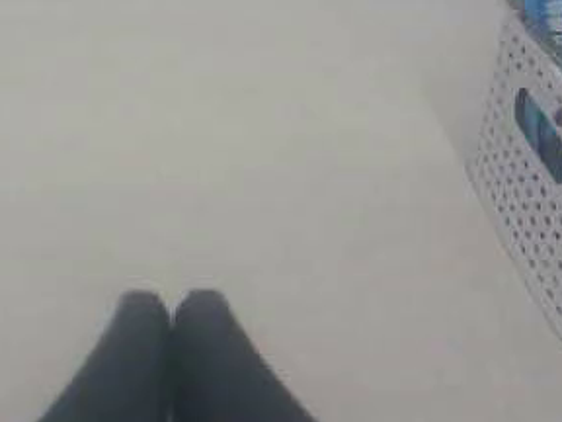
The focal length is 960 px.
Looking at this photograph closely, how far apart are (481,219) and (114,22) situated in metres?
0.23

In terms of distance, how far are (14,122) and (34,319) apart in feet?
0.42

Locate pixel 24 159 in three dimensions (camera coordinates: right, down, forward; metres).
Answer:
(-0.117, -0.023, 0.431)

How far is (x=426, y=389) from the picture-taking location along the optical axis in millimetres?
367

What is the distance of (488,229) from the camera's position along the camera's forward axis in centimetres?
44.7

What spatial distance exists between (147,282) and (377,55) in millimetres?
237

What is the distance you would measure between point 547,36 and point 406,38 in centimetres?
18.8

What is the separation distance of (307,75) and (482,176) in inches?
4.57

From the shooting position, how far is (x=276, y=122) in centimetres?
48.5

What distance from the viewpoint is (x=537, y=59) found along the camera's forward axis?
0.40 meters

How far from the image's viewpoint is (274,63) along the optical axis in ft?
1.74

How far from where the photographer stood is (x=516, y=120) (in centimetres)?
42.5

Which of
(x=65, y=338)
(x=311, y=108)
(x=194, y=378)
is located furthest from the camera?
(x=311, y=108)

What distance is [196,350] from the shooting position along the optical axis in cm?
9.9

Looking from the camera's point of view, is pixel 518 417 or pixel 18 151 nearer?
pixel 518 417

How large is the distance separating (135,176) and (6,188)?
0.06 metres

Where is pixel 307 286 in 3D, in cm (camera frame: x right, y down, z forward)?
(1.0, 3.0, 39.8)

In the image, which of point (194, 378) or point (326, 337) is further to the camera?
point (326, 337)

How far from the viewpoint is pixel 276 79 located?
51.7 centimetres

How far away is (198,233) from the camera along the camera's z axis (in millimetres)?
409

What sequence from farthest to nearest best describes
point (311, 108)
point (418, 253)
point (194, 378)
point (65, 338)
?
1. point (311, 108)
2. point (418, 253)
3. point (65, 338)
4. point (194, 378)

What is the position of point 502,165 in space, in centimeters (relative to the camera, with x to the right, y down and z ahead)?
(9.8, -2.1, 44.3)

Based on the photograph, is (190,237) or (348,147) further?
(348,147)
